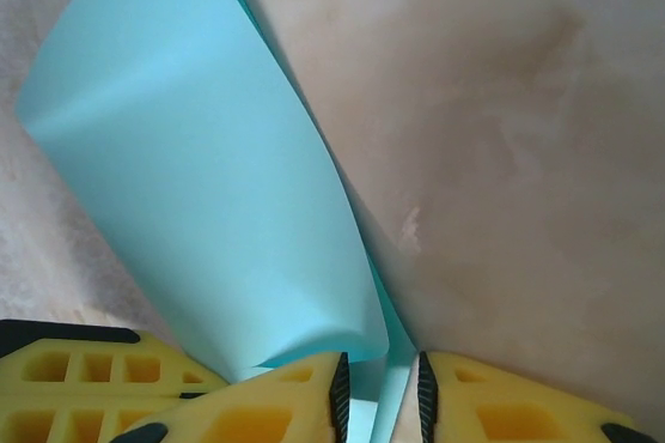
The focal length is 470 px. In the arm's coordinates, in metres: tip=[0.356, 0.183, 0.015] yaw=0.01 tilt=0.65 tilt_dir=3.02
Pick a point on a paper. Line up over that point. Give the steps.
Paper: pixel (158, 102)
Spot straight below the gripper: (399, 361)
Offset right in the picture ≈ -0.072 m
Offset up in the picture ≈ 0.047 m
Picture right, in the arm's axes = (cos(yaw), sin(yaw)) = (cos(0.01), sin(0.01)) = (1.000, 0.010)
Picture up, in the arm's axes = (-sin(yaw), cos(yaw)) = (-0.010, 1.000)
Move = offset right × picture right + offset up × picture up = -0.072 × (1.000, 0.010) + 0.047 × (-0.010, 1.000) = (-0.072, 0.046) m
Goal = tip + move = (0.356, 0.183) + (-0.072, 0.046) = (0.284, 0.229) m
Distance to move = √((-0.072)² + 0.046²) = 0.085 m
Lined up before moving (within 0.02 m)? 0.085 ≥ 0.02, so no
